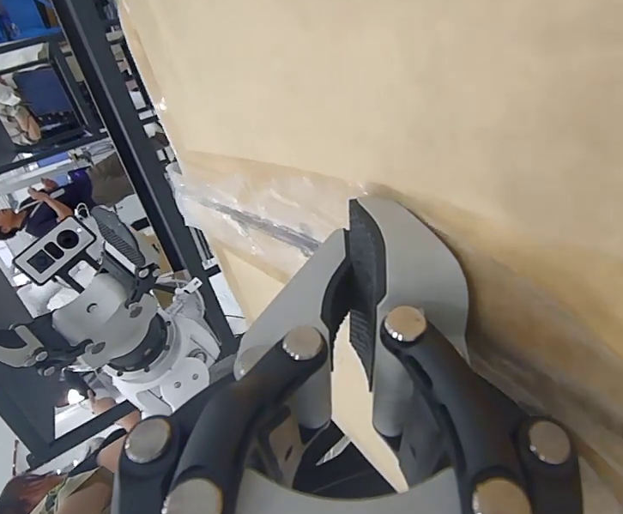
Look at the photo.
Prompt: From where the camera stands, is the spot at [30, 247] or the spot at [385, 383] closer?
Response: spot at [385, 383]

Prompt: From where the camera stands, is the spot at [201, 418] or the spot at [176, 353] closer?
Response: spot at [201, 418]

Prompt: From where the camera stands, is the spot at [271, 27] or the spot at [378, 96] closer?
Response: spot at [378, 96]

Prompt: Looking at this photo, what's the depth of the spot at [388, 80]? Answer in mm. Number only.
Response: 87

